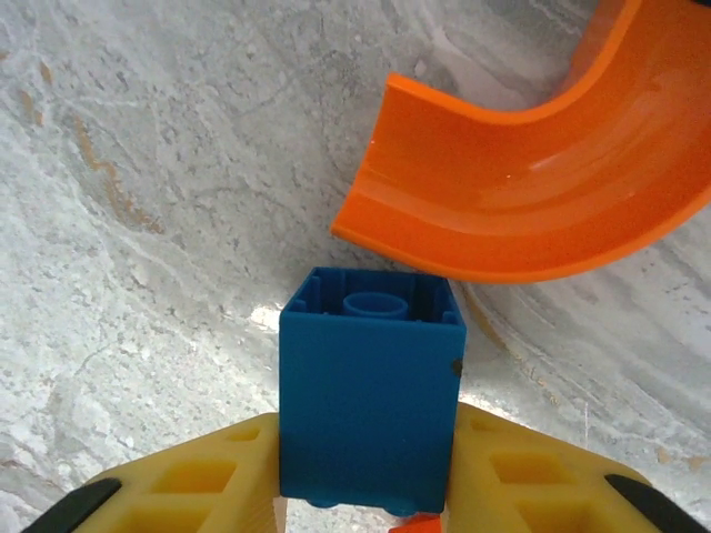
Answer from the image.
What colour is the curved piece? The curved piece is orange.
I'd like the distance from the camera to the point at (x=263, y=137). ~100 millimetres
Tell me if the point at (x=133, y=143) is farther away than the point at (x=529, y=178). Yes
What's the camera's distance to the blue lego at (x=370, y=388)? ~76 millimetres
Let me know the depth of the point at (x=622, y=69). ~74 millimetres
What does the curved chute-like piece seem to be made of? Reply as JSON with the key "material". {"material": "plastic"}
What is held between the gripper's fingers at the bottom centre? It is a blue toy building block.
